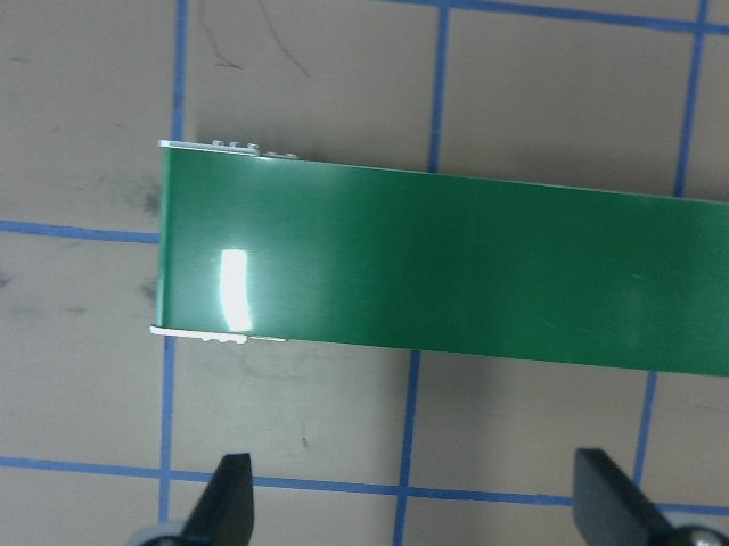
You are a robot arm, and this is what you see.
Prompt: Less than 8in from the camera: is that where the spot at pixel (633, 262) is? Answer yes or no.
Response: No

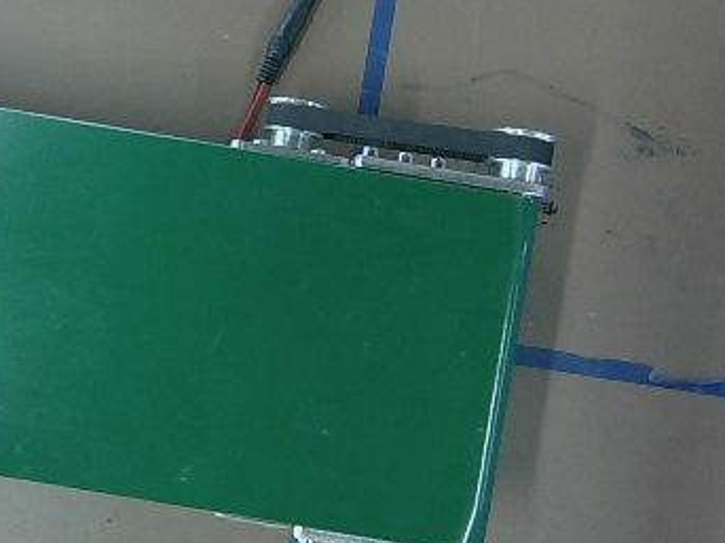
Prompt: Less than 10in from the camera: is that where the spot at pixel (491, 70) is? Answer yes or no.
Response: No

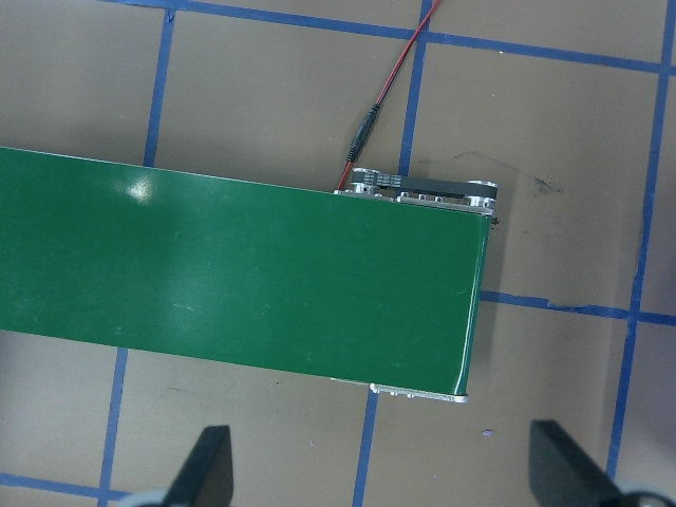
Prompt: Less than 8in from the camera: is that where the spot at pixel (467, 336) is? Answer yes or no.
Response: No

